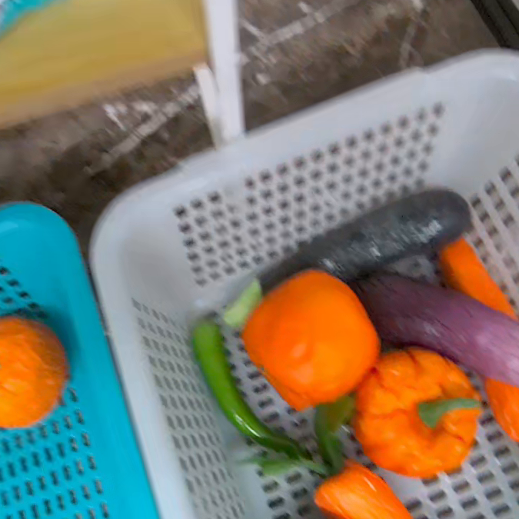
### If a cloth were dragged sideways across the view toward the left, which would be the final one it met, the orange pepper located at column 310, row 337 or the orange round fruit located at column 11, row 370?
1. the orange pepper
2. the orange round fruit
2

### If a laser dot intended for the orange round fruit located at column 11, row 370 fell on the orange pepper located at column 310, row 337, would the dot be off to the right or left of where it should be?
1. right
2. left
1

